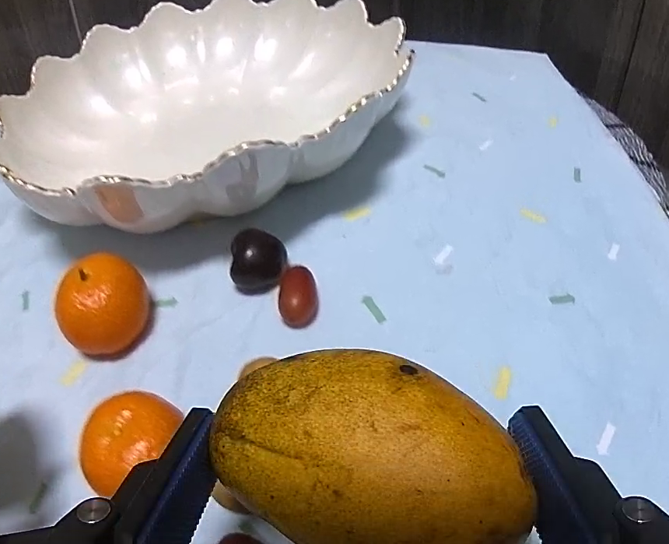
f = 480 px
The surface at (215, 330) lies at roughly 20.9 cm from the camera.
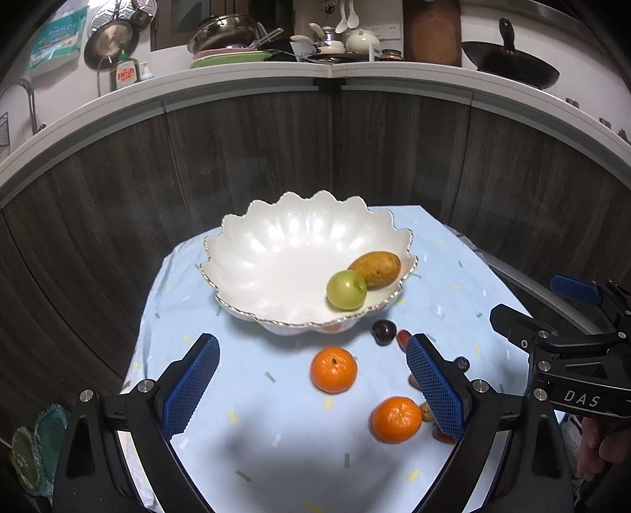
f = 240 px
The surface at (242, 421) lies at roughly 19.2 cm from the camera.
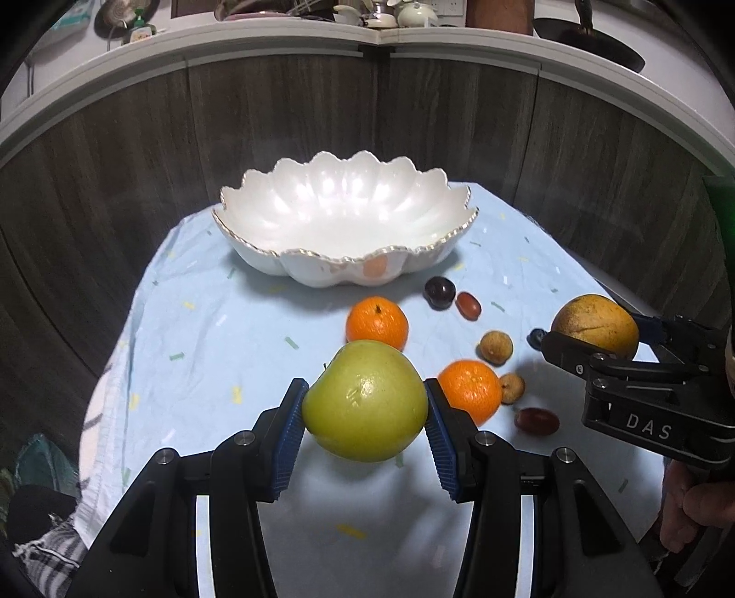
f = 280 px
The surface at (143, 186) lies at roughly 31.7 cm from the camera.
